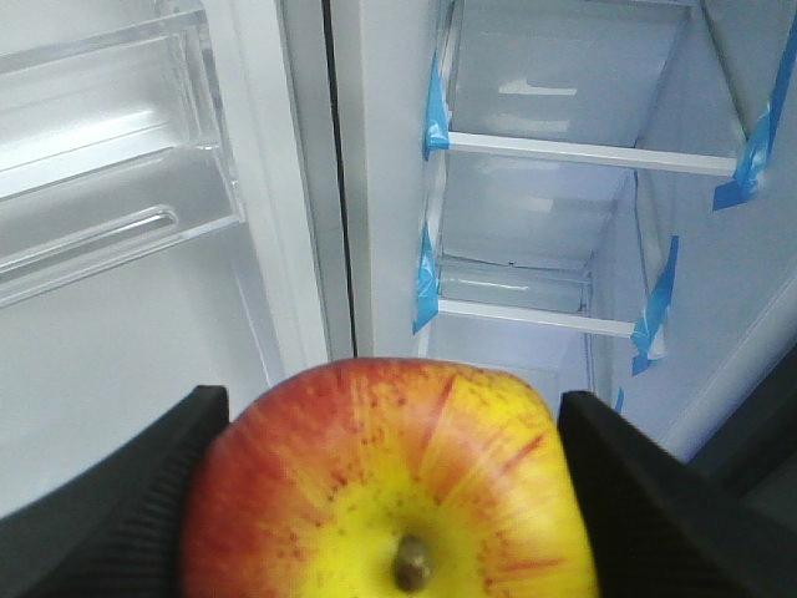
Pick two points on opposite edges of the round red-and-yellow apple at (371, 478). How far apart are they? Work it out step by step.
Real size ≈ 5.8 cm
Edges: (193, 478), (569, 478)
Size in the image = 569 - 193 = 376 px
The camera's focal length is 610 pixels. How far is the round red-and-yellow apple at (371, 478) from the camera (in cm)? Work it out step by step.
Depth = focal length × real size / size in the image = 610 × 5.8 / 376 = 9.4 cm
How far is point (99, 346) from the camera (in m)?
0.37
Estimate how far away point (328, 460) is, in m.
0.09
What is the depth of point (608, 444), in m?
0.09
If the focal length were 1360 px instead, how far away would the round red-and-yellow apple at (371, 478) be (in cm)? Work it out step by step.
Depth = focal length × real size / size in the image = 1360 × 5.8 / 376 = 21.0 cm
